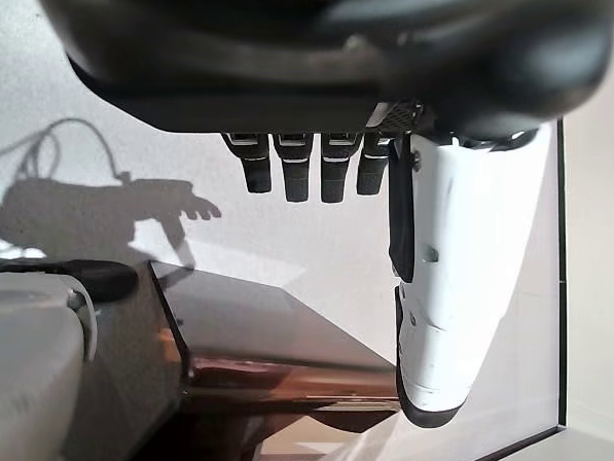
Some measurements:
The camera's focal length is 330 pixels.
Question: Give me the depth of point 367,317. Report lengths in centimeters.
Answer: 66.7 cm

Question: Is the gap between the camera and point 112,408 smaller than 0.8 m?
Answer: yep

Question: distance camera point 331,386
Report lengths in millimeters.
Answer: 279 mm

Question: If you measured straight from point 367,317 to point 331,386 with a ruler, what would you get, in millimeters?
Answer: 403 mm

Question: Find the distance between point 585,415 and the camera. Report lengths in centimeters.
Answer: 105.9 cm

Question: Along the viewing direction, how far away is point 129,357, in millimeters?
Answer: 458 mm

